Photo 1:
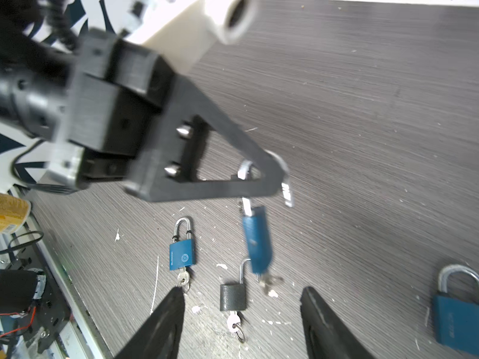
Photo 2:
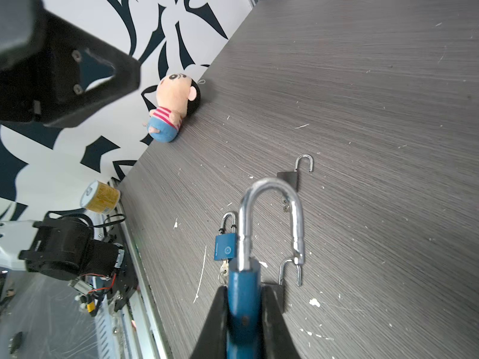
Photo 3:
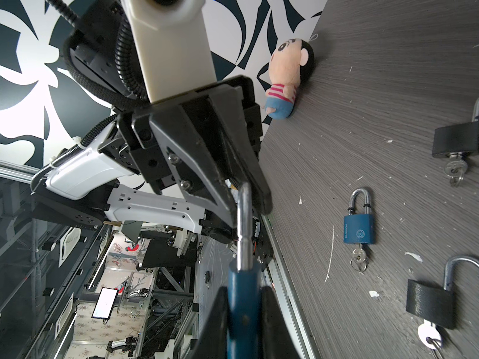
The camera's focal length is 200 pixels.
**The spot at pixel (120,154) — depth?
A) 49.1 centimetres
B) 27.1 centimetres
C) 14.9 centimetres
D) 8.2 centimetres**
B

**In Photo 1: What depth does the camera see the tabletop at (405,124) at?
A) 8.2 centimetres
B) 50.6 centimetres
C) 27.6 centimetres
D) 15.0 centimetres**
C

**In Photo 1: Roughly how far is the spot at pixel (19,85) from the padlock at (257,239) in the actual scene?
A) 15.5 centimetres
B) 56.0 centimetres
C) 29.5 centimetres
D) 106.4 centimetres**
A

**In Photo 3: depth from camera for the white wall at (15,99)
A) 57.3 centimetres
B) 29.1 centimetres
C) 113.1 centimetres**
A

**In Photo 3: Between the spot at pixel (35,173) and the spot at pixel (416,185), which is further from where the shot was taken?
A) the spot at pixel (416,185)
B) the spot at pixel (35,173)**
B

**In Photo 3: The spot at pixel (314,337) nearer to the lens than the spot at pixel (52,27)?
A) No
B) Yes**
B

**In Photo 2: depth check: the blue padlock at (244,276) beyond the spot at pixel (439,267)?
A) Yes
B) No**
B

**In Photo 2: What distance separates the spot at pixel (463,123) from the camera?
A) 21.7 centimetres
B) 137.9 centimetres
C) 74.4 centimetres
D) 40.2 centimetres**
A

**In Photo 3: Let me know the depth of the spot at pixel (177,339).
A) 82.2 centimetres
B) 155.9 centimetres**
A

